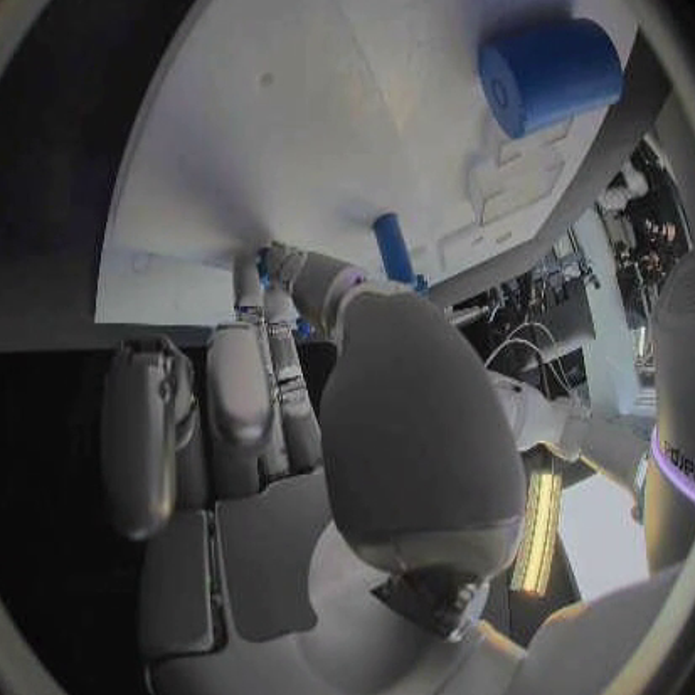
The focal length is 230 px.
Prompt: please estimate depth for point [435, 120]
Response: 82 millimetres

Prompt: Need the farther of point [436, 196] and point [303, 214] from the camera.
Response: point [436, 196]

Prompt: Which one is closer up, point [330, 194] or point [216, 302]?
Response: point [330, 194]

Prompt: which of point [431, 214] and point [206, 320] does the camera see from farther away
Response: point [206, 320]

Prompt: Tell me how far it is between point [330, 194] and point [206, 320].
Response: 165 millimetres

